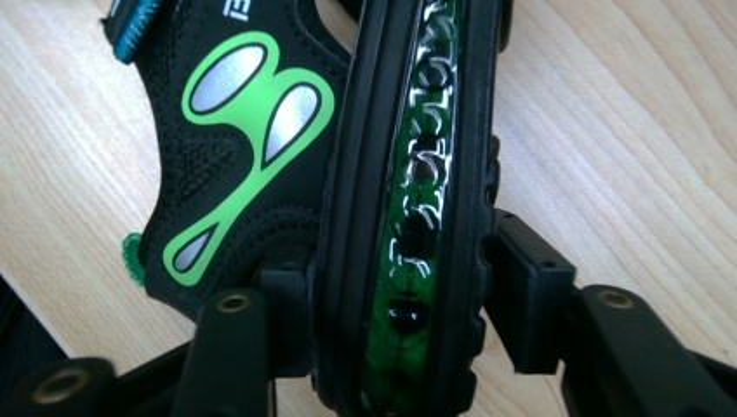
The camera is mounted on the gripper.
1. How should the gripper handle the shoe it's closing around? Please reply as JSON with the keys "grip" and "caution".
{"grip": "hold it firmly by the sides of the sole", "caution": "avoid squeezing or snagging the soft fabric upper"}
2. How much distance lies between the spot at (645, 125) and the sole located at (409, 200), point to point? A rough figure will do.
~5 in
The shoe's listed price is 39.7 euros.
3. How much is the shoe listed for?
39.7 euros
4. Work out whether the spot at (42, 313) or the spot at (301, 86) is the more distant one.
the spot at (42, 313)
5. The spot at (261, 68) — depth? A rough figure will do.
~3 in
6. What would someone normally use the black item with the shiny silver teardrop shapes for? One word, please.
Walking
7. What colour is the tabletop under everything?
Light wood, pale beige
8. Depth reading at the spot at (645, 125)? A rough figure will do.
~6 in
